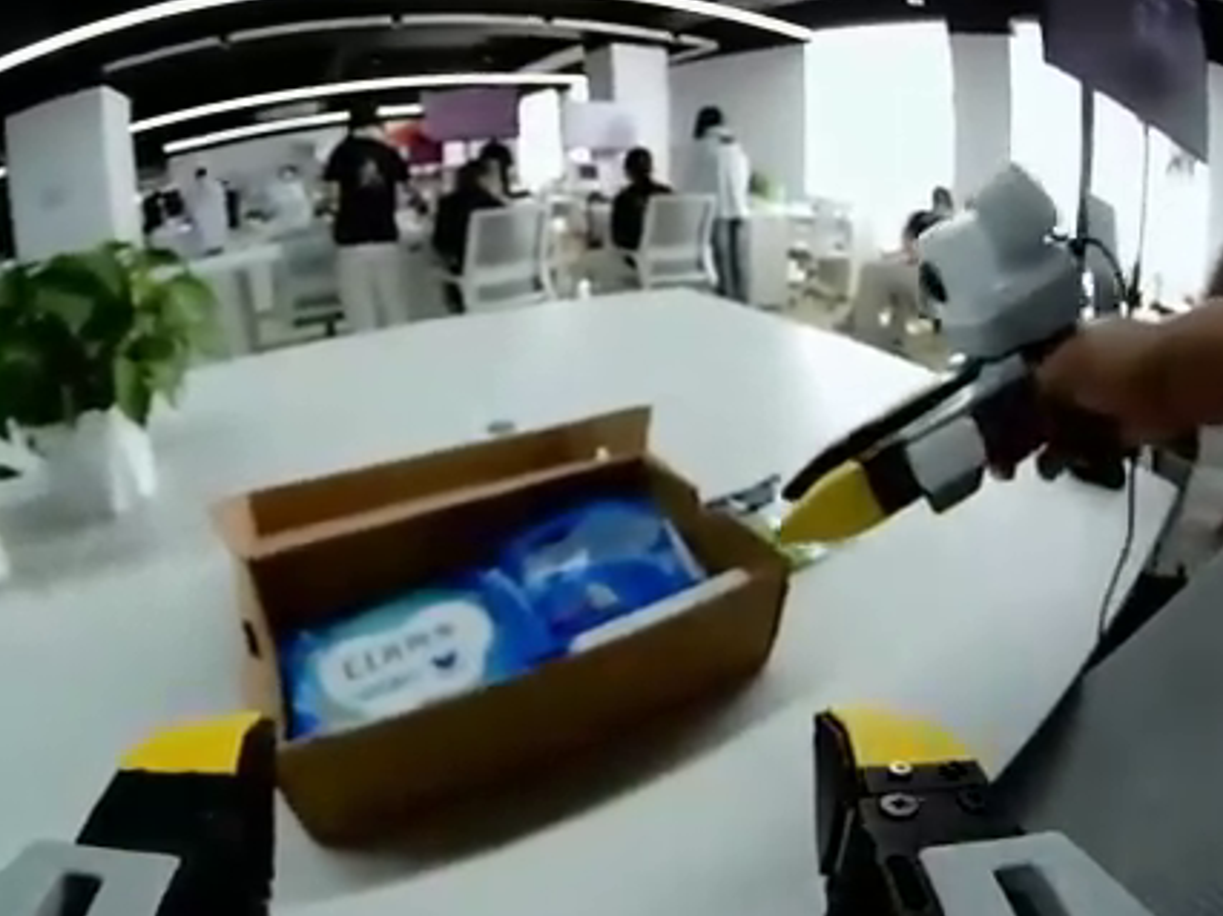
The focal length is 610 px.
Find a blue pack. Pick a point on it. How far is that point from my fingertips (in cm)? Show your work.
Where the fingertips would meet: at (537, 686), depth ≈ 12.4 cm
Blue pack: at (601, 558), depth ≈ 38.5 cm
Ahead = object depth − fingertip depth = 38.5 − 12.4 = 26.1 cm
Right of the fingertips ≈ 3.6 cm
Down from the fingertips ≈ 1.8 cm
Straight-line distance = √(ahead² + right² + down²) = √(26.1² + 3.6² + 1.8²) = 26.4 cm
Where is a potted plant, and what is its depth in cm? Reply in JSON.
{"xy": [47, 334], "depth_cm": 42.0}
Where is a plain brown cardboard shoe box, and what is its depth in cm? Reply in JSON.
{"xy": [334, 544], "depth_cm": 35.9}
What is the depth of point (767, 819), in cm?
25.9
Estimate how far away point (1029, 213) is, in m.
0.18
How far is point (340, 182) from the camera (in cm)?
259.2
